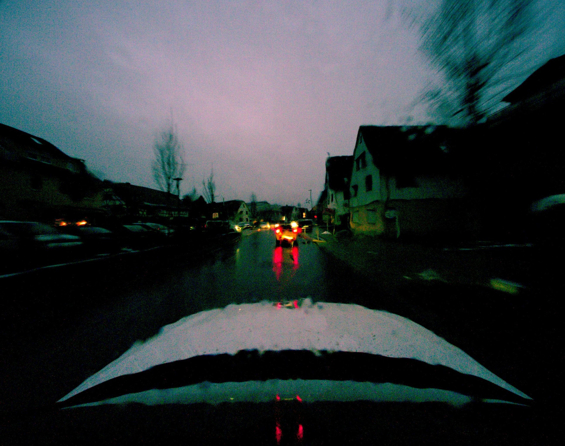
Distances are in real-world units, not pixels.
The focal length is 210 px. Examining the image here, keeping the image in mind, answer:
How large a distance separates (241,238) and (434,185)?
17.4 metres

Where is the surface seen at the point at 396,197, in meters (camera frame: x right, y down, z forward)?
(8.22, -1.75, 15.77)

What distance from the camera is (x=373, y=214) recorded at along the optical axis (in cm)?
1761

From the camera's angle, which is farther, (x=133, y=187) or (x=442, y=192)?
(x=133, y=187)

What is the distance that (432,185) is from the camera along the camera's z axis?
51.6 feet

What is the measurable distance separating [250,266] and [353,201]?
17.3m

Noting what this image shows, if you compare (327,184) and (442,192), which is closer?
(442,192)

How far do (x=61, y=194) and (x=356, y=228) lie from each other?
98.4 feet

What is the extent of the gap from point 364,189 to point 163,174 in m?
15.6

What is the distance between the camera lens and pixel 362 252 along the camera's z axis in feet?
31.5

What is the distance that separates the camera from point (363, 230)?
64.9 ft

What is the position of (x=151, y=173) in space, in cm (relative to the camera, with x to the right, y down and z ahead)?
(-673, -236, 1058)

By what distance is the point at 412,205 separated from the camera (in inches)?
623

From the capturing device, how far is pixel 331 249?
36.9 ft

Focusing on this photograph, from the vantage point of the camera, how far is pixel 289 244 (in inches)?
579

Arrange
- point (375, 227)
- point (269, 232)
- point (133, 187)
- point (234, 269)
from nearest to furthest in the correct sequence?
1. point (234, 269)
2. point (269, 232)
3. point (375, 227)
4. point (133, 187)

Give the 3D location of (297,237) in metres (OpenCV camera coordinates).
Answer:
(0.79, 1.10, 14.96)

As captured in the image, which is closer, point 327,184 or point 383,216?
point 383,216

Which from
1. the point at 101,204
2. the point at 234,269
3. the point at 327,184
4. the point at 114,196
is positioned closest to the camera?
the point at 234,269

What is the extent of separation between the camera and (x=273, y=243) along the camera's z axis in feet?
48.7

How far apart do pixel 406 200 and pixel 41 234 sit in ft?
61.1

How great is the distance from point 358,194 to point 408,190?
537cm

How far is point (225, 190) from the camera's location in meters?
38.8
